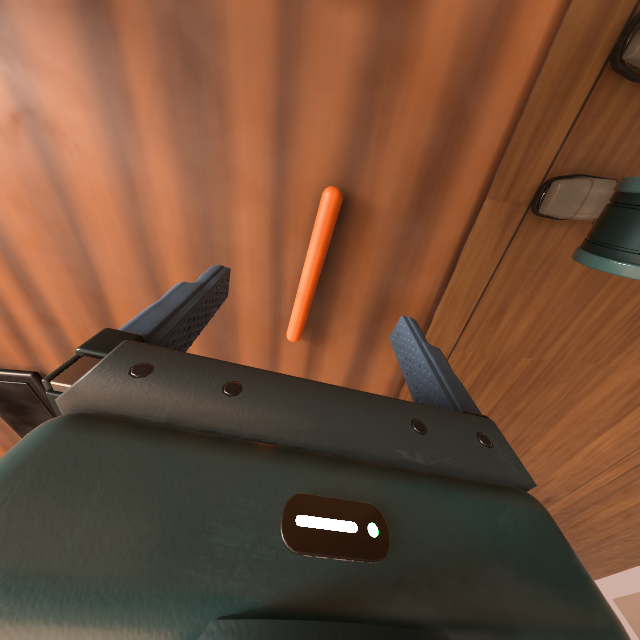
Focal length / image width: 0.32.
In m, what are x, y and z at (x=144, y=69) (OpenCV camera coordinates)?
(-0.096, -0.137, 0.129)

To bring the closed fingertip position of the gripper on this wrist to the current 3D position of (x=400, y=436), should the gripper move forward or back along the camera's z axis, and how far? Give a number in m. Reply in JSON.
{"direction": "back", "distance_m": 0.092}

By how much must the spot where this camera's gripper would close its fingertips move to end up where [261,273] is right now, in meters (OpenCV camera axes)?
(-0.045, -0.029, 0.039)

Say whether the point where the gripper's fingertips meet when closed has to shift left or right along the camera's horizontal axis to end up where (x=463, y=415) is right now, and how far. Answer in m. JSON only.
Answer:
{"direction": "right", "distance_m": 0.047}

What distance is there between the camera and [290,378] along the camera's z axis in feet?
0.214

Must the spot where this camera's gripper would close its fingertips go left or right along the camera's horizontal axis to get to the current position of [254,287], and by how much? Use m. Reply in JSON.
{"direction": "left", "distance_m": 0.053}

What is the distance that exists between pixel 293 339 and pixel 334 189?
0.401 feet

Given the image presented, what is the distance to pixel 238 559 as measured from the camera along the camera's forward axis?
0.111 ft

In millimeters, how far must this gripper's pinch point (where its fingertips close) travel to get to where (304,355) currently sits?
98

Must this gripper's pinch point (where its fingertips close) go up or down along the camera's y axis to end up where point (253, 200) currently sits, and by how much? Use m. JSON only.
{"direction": "up", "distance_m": 0.073}

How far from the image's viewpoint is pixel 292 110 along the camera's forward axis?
0.137 m

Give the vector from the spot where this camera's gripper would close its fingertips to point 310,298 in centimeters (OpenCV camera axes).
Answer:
(-0.5, -0.8, 3.8)

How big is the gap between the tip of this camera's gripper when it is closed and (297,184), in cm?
8.3

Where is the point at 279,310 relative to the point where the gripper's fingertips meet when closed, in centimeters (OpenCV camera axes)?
(-3.4, 0.1, 5.8)

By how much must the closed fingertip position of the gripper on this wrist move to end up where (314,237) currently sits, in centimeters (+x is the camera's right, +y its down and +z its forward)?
(-0.2, -4.9, 1.3)

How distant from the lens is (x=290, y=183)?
0.516 ft

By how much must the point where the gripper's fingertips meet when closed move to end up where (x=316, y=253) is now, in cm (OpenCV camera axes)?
(0.0, -3.9, 1.7)

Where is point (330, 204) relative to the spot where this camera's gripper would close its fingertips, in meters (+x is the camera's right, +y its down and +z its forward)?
(0.009, -0.065, 0.000)
